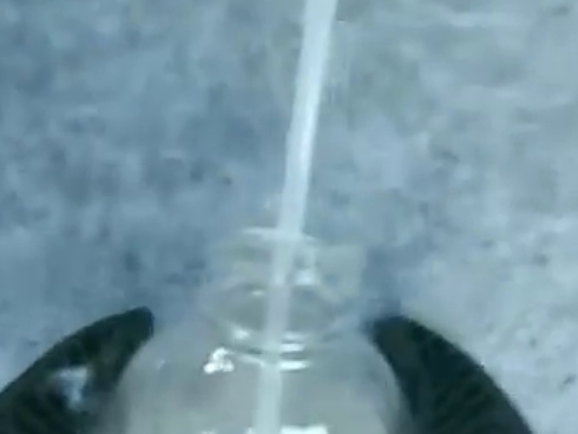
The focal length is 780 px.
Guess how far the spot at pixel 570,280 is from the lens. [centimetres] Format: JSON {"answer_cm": 11.9}
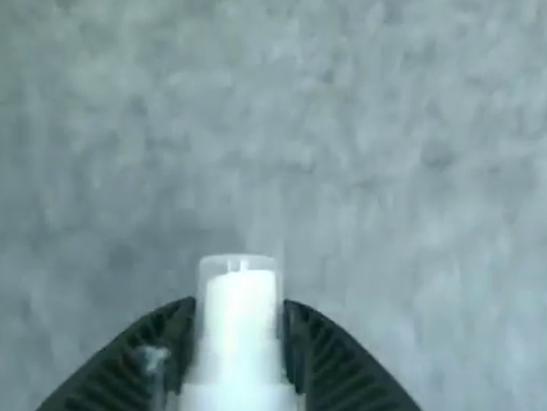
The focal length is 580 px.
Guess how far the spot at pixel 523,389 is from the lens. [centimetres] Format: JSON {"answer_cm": 13.0}
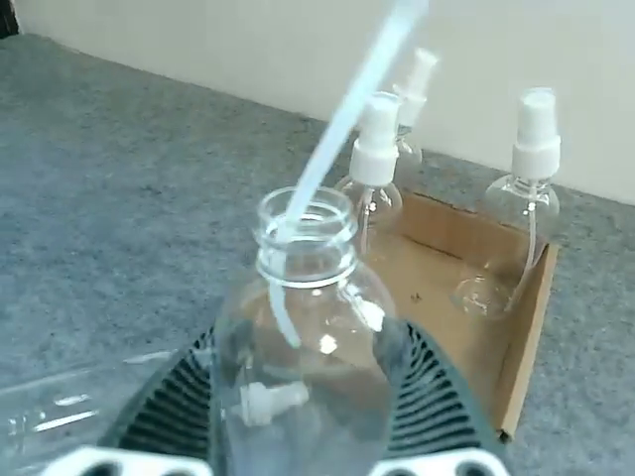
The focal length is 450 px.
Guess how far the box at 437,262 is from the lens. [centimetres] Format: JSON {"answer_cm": 33.0}
